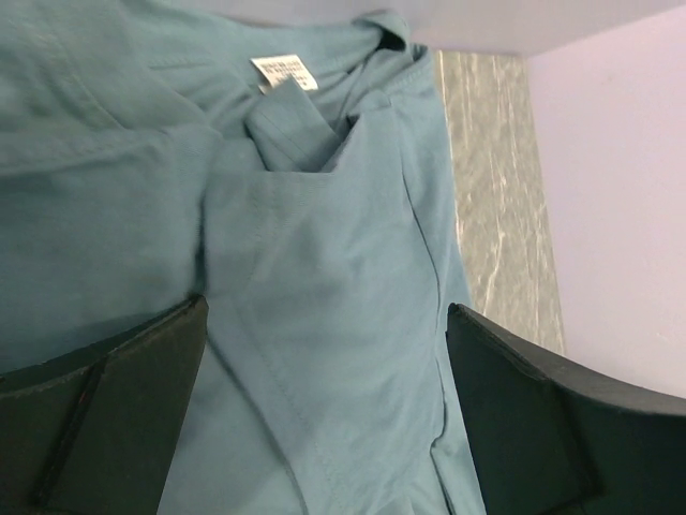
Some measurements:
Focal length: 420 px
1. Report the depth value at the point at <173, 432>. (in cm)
~12.2 centimetres.
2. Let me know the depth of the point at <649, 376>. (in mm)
~686 millimetres.
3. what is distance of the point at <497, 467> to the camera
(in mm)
~100 millimetres.
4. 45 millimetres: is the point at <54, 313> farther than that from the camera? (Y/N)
Y.
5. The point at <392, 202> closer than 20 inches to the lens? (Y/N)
Y.
